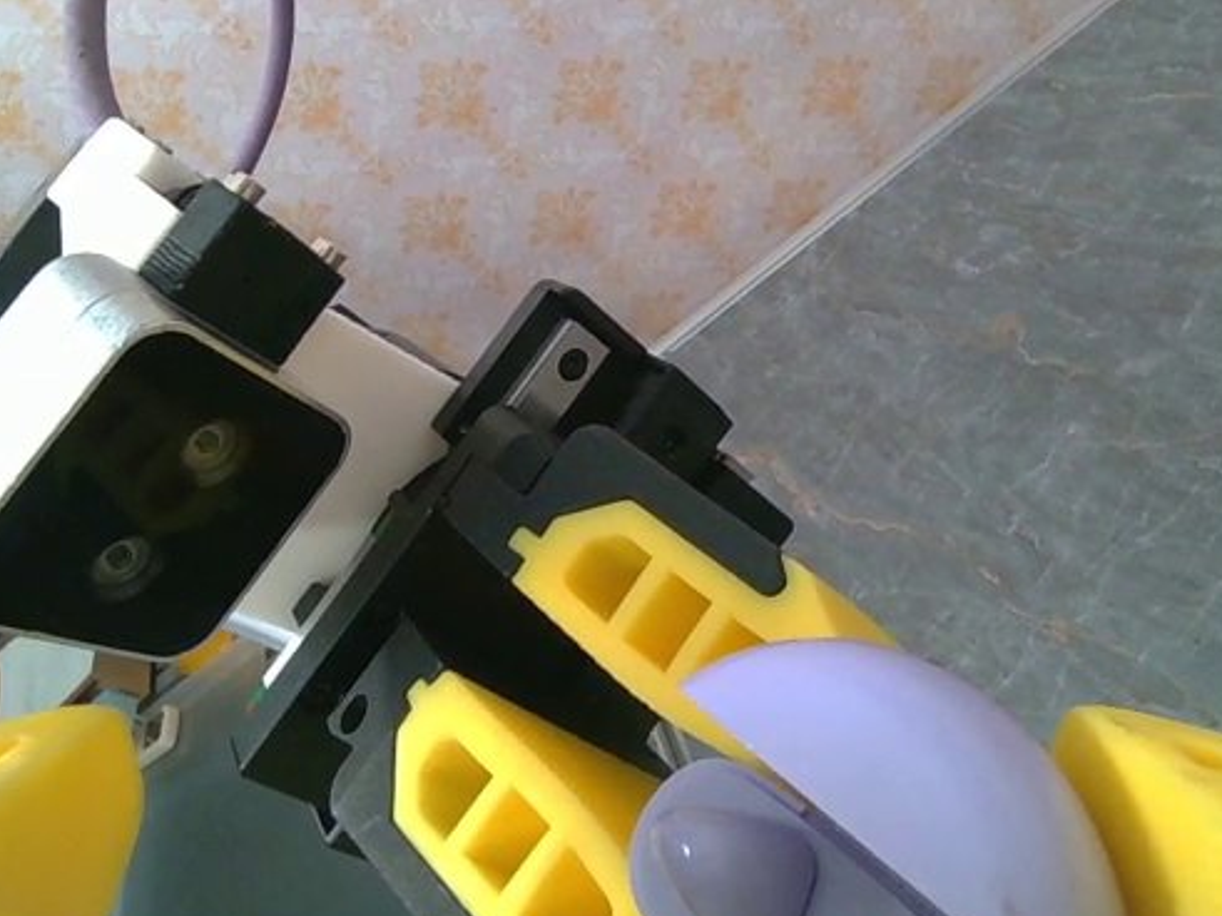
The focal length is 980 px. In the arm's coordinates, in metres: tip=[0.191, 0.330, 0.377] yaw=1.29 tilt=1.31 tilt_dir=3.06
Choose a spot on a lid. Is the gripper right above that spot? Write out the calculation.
Lid: pixel (927, 780)
Going straight down, the gripper lands at: (664, 796)
Offset right in the image ≈ 0.028 m
Offset up in the image ≈ -0.007 m
Image right, in the arm's axes = (cos(yaw), sin(yaw)) = (cos(1.29), sin(1.29)) = (0.277, 0.961)
Image up, in the arm's axes = (-sin(yaw), cos(yaw)) = (-0.961, 0.277)
Move = offset right × image right + offset up × image up = 0.028 × (0.277, 0.961) + (-0.007) × (-0.961, 0.277) = (0.014, 0.025) m
Target = tip + move = (0.191, 0.330) + (0.014, 0.025) = (0.205, 0.355) m
Distance to move = √(0.014² + 0.025²) = 0.029 m
Lined up (within 0.02 m)? 0.029 ≥ 0.02, so no
